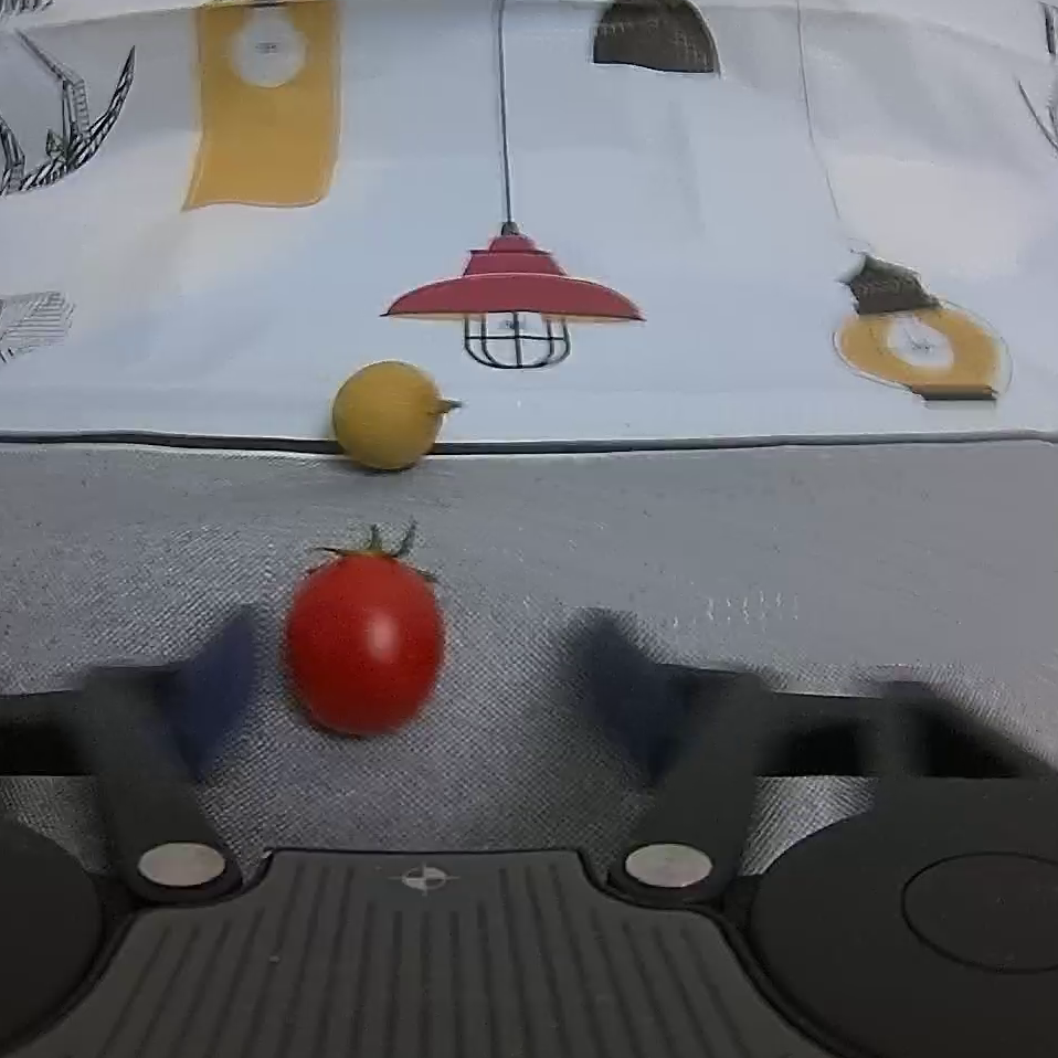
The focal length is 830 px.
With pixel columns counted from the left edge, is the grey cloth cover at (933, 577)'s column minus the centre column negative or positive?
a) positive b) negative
a)

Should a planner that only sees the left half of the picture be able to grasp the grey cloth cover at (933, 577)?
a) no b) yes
a)

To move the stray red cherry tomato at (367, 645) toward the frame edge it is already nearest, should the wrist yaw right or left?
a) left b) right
b)

